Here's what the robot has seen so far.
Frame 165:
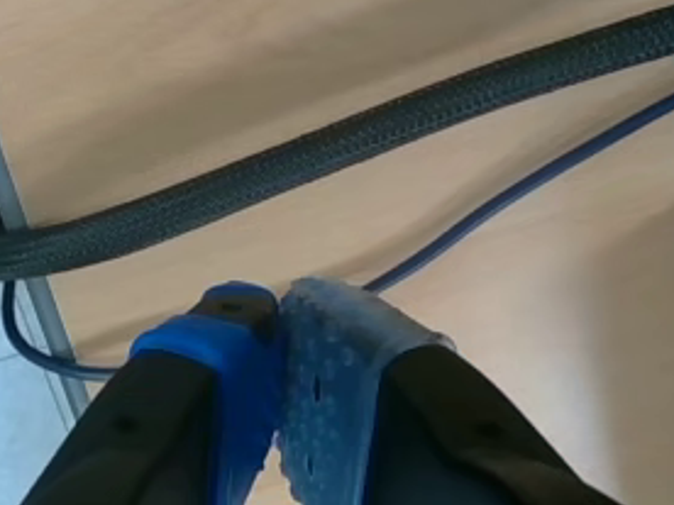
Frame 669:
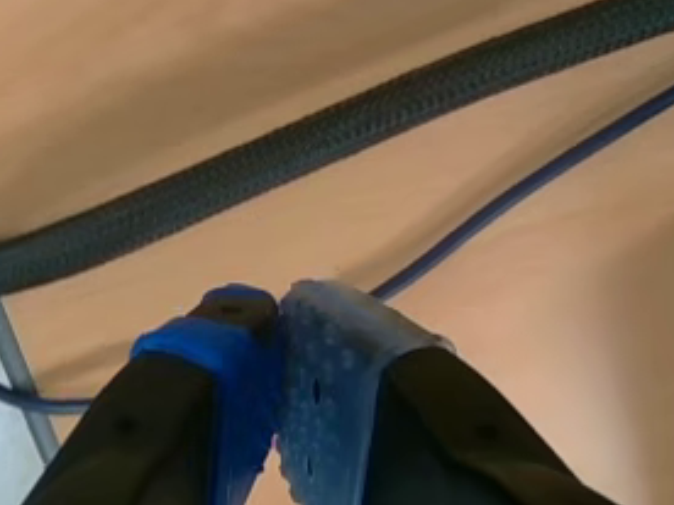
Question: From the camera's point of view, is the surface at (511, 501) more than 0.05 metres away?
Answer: Yes.

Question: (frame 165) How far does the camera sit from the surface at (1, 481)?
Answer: 1.13 metres.

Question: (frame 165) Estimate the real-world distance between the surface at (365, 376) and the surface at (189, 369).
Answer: 0.02 metres.

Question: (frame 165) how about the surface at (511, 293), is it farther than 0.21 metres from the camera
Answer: Yes.

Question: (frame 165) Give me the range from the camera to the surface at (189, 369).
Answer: 0.10 metres.

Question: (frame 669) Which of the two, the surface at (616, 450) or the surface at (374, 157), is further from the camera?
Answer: The surface at (616, 450).

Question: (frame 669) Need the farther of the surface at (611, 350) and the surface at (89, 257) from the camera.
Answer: The surface at (611, 350).

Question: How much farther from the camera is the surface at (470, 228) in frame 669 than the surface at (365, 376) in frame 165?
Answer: 0.20 metres.

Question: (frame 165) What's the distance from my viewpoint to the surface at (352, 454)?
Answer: 0.11 metres.

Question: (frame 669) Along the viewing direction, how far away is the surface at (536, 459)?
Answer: 0.09 metres.

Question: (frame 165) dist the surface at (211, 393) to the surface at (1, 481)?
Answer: 1.13 metres.

